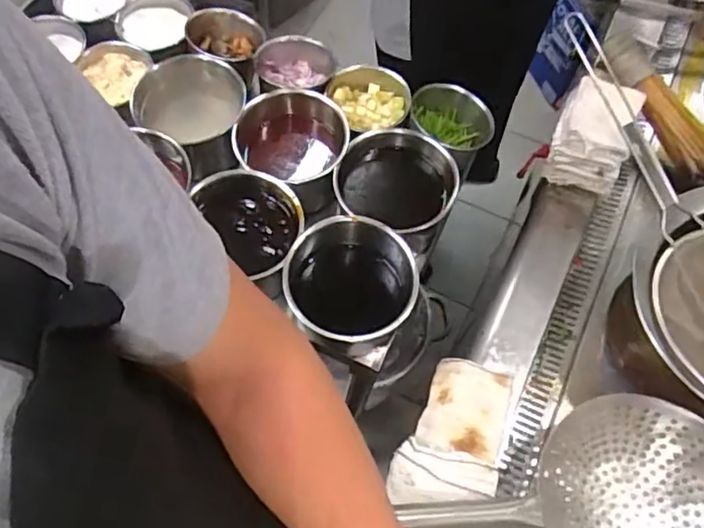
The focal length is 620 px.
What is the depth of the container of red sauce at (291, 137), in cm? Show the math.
Endpoints: (232, 137), (349, 137)
Real span ≈ 16.5 cm
Span in pixels = 349 - 232 = 117 px
Distance = focal length * real span / span in pixels = 620 * 16.5 / 117 = 87.4 cm
